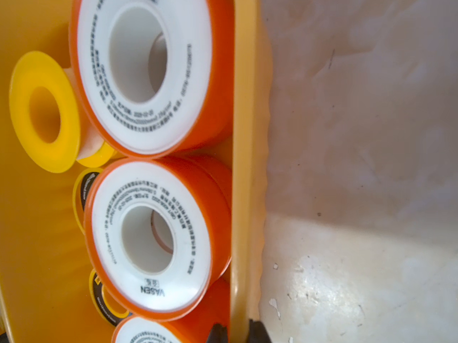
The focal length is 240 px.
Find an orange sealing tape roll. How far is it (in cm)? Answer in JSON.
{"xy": [157, 210], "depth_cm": 10.7}
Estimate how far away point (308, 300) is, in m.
0.141
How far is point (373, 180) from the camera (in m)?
0.115
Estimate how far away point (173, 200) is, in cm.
10.3
